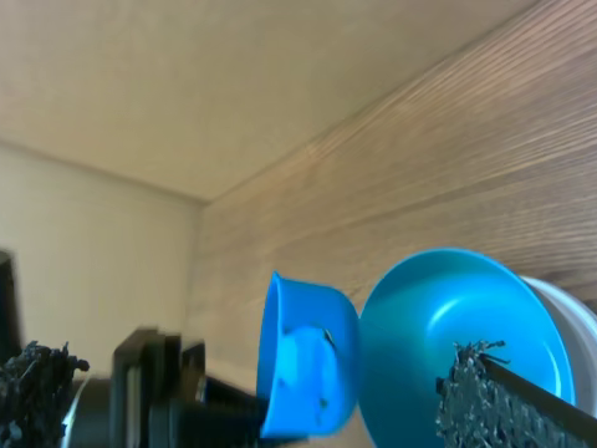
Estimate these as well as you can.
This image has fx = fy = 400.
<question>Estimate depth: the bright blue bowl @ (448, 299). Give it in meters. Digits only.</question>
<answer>0.33</answer>
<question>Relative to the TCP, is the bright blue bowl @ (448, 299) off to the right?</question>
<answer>yes</answer>
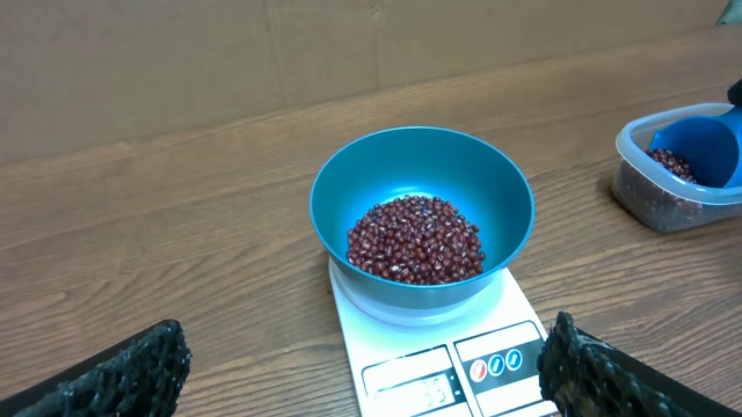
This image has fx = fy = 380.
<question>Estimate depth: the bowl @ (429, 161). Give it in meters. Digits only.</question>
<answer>0.36</answer>
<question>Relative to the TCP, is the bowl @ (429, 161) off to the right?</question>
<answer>yes</answer>
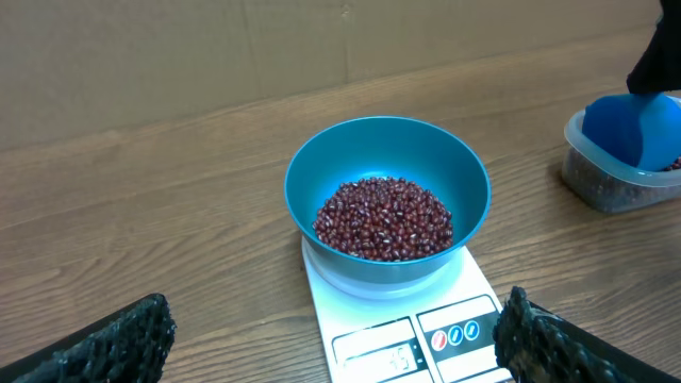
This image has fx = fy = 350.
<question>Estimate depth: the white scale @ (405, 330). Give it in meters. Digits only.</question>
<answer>0.28</answer>
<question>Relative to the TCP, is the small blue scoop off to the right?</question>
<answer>yes</answer>
